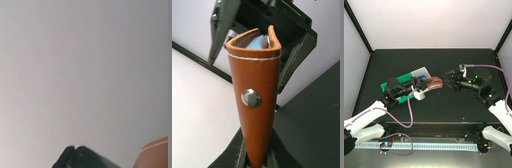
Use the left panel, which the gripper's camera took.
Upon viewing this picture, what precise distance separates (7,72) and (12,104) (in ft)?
0.24

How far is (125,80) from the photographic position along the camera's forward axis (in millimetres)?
783

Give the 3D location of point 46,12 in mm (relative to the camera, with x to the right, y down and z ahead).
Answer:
(-86, -164, 772)

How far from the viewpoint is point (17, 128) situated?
74.5 centimetres

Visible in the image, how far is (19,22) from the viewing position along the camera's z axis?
76.3cm

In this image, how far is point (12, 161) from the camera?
0.74 meters

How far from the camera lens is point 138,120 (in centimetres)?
77.9

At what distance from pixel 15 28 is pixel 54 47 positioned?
9.8cm

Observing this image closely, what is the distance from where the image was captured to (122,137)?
77.2cm

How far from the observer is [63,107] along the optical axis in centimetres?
76.1

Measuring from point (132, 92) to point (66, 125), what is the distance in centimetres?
17.9

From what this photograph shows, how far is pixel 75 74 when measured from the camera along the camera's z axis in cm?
77.0

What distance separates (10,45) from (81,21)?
0.17 m

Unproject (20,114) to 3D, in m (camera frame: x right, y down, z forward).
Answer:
(-0.147, 0.071, 0.748)

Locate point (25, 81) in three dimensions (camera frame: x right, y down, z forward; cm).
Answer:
(-13.5, -0.4, 75.4)

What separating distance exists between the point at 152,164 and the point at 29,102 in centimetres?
62.5

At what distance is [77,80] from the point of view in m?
0.77

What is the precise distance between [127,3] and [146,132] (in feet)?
1.03
